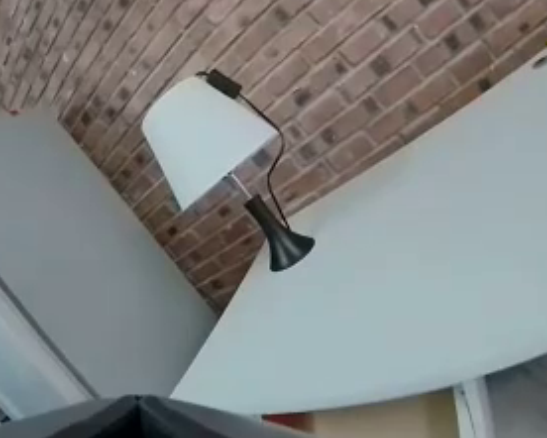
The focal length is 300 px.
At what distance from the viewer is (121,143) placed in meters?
0.875

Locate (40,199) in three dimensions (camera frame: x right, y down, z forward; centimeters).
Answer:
(-55.8, -6.4, 58.5)

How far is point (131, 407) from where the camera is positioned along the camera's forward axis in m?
0.082

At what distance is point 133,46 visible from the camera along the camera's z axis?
0.761 m

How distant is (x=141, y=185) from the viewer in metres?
0.919

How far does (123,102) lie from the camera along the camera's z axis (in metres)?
0.824

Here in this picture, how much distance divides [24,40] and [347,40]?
1.060m

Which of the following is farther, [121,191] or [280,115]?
[121,191]

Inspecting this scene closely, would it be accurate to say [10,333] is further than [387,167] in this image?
No

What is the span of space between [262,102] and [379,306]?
2.004ft

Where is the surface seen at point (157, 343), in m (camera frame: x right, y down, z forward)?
(-0.274, 0.320, 0.681)

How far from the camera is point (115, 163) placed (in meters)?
0.901

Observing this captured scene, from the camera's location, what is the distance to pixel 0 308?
0.372 meters

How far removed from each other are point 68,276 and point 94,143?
1.774 ft

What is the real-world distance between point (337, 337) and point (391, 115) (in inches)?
24.01

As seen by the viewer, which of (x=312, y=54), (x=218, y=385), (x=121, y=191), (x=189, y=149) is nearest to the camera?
(x=218, y=385)

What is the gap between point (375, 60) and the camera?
72.6 centimetres

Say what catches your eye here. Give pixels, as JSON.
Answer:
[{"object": "drawer", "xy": [401, 435]}]
